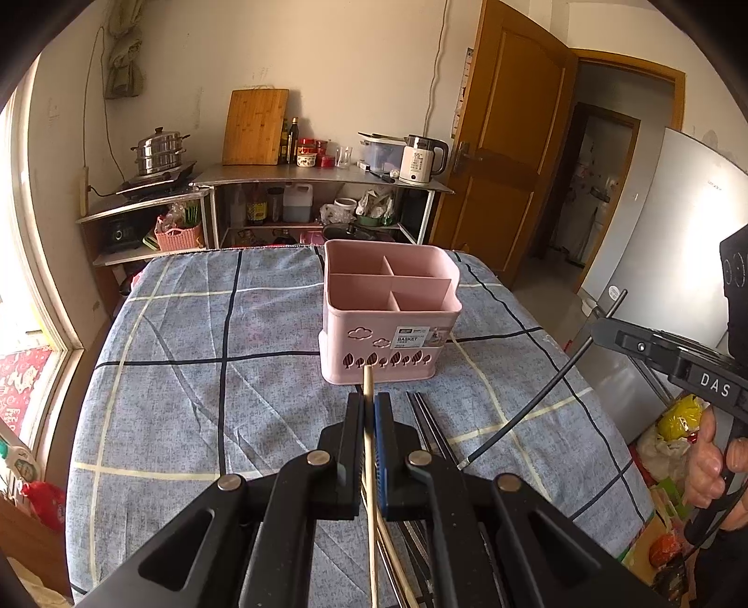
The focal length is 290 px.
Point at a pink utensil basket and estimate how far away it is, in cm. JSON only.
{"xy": [393, 332], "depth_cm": 30.3}
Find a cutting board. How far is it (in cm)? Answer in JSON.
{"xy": [255, 110], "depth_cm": 107.2}
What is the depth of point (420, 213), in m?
1.406
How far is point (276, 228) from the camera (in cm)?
149.4
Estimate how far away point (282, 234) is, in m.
1.543
